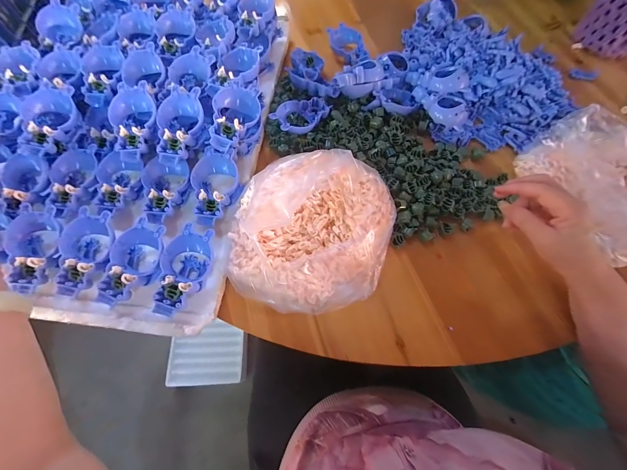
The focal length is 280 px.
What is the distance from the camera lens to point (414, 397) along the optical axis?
1.330 feet

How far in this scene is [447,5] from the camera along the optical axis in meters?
0.547

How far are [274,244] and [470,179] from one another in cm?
29.6

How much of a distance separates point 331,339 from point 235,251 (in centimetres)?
15.7

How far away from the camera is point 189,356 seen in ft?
3.182

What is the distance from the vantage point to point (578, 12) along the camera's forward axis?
0.558 metres

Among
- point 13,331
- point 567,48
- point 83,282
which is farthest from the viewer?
point 567,48

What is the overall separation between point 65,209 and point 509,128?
64.4 cm

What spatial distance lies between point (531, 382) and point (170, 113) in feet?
3.208

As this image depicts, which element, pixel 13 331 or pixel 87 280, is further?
pixel 87 280

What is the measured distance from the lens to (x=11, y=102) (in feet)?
1.247

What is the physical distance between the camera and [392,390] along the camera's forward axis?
16.84 inches

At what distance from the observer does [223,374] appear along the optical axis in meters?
0.955

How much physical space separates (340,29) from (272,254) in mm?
470

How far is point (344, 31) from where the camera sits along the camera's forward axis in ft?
1.748

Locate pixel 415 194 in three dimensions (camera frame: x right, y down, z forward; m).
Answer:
(0.142, -0.056, 0.389)

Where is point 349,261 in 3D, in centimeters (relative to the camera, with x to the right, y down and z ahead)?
(4.5, 3.3, 34.4)

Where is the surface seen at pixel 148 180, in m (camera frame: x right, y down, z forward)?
(-0.219, -0.073, 0.368)

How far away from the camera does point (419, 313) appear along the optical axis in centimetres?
34.2

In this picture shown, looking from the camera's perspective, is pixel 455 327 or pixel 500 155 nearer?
pixel 455 327

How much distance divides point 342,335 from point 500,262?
0.231 m

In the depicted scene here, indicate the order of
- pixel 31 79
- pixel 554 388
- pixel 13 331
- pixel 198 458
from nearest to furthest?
1. pixel 13 331
2. pixel 31 79
3. pixel 554 388
4. pixel 198 458

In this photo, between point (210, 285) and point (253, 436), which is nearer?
point (210, 285)
